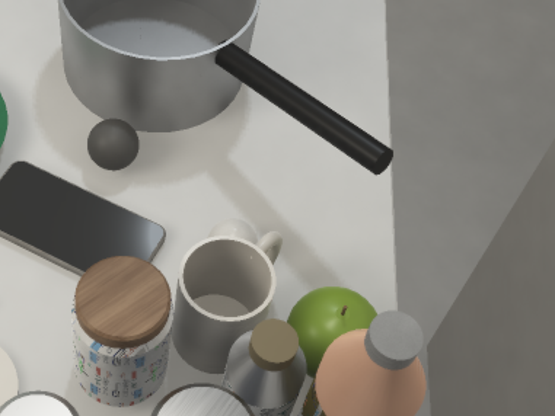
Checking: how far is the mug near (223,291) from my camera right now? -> ~73.7 cm
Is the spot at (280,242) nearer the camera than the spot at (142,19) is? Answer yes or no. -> yes
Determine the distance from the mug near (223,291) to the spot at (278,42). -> ~27.9 cm
